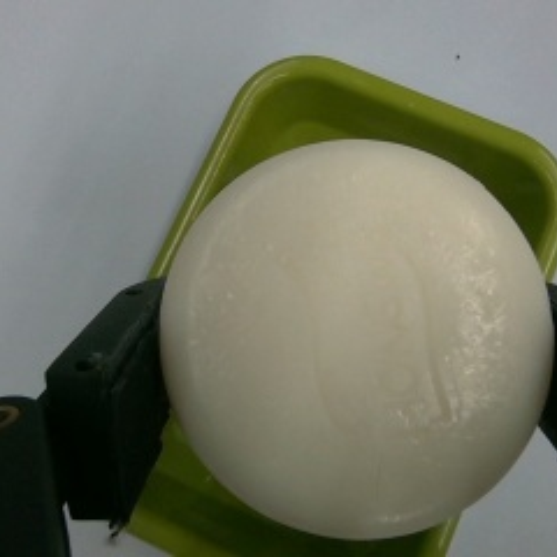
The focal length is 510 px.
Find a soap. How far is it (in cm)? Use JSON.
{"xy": [358, 333], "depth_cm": 7.1}
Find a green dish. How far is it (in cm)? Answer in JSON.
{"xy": [309, 100], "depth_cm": 14.9}
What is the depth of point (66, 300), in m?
0.167
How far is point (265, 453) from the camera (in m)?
0.071
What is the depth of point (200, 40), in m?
0.178
